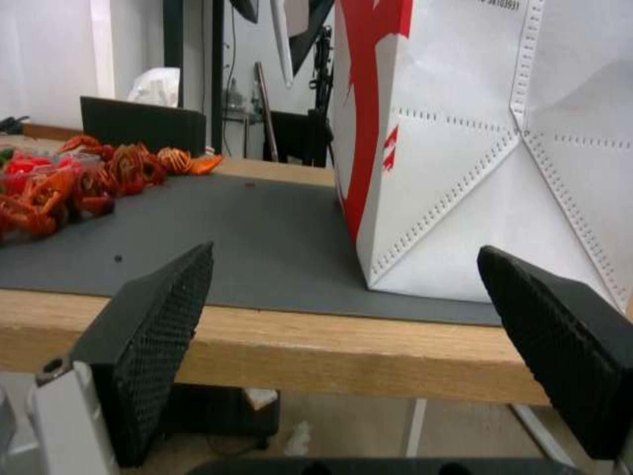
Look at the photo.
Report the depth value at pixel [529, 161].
about 22.2 centimeters

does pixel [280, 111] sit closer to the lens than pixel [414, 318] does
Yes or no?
no

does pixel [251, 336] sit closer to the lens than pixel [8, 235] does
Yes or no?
yes

